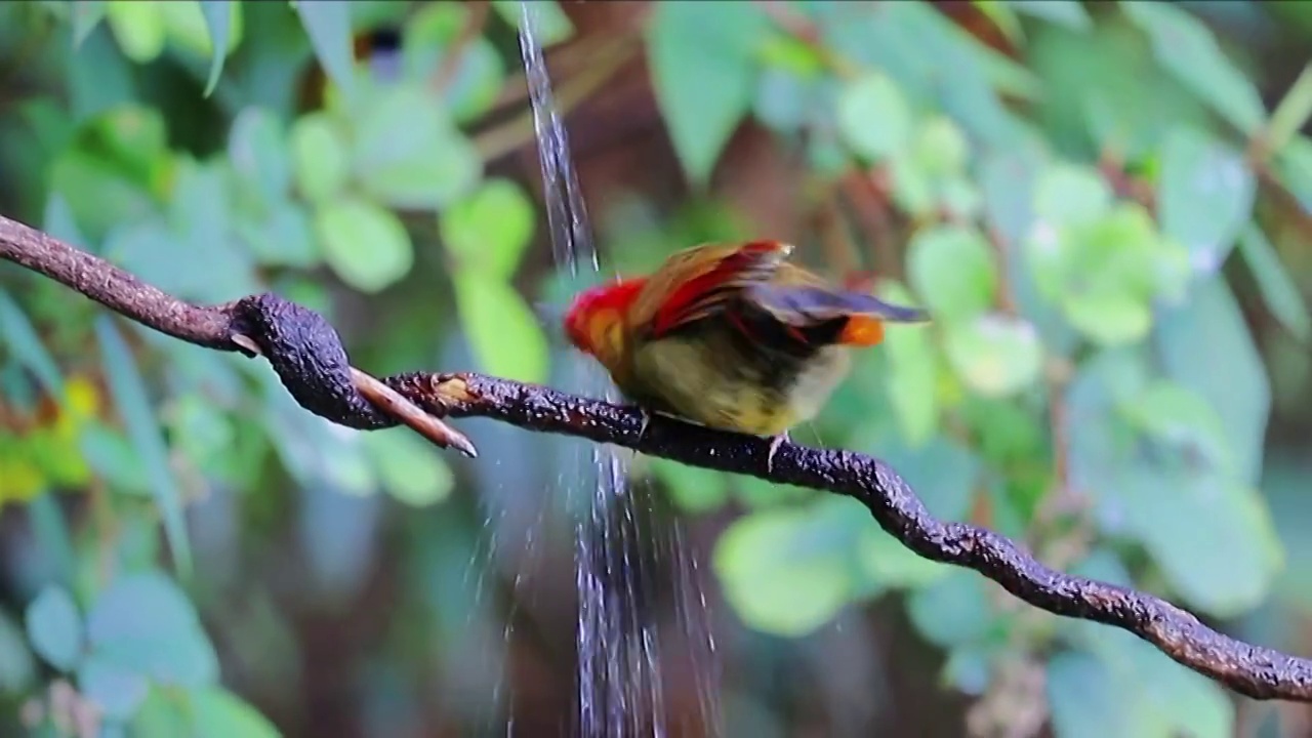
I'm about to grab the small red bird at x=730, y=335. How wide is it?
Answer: Approx. 0.045m
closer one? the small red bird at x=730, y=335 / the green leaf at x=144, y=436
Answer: The small red bird
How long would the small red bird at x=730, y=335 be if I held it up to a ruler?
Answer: Approx. 0.088m
